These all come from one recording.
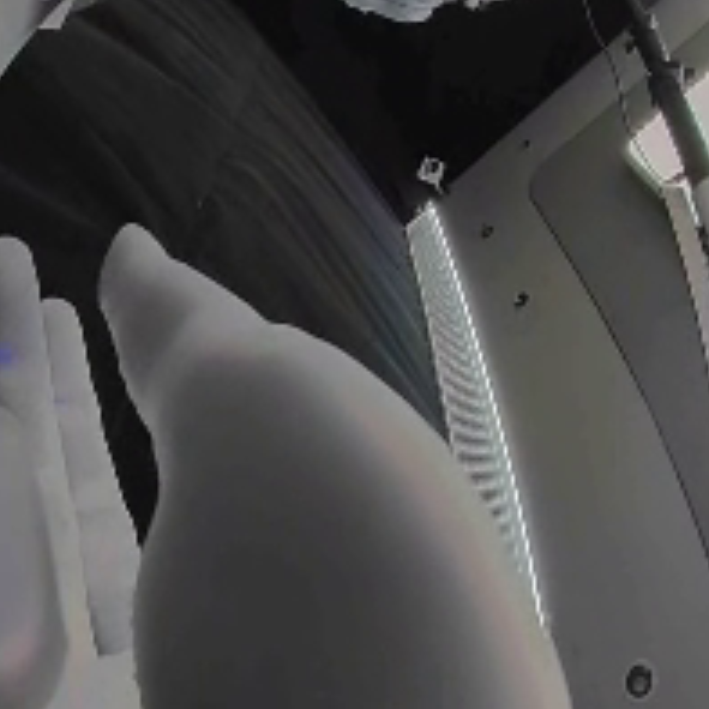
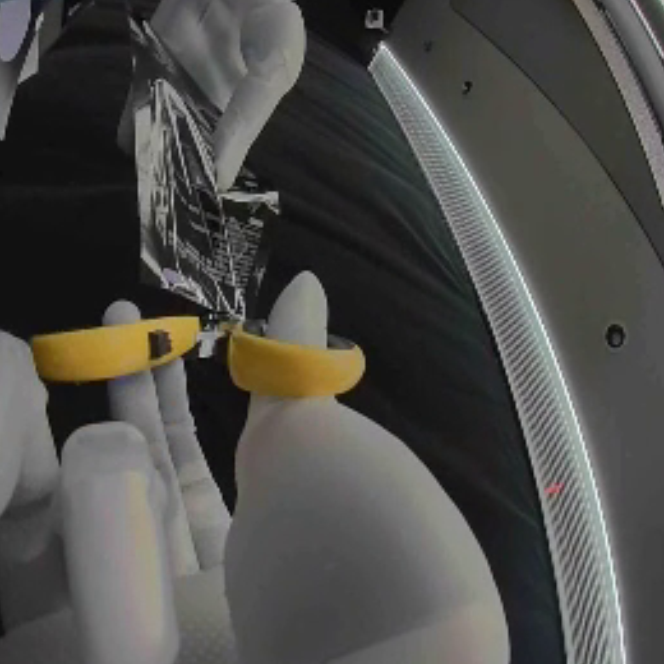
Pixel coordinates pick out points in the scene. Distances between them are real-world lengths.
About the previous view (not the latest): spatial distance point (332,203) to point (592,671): 155 cm
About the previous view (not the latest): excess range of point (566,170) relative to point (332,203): 40 cm
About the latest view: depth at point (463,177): 172 cm
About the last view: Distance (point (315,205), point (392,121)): 127 cm
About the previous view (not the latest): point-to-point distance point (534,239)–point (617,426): 88 cm
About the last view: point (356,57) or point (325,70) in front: point (325,70)
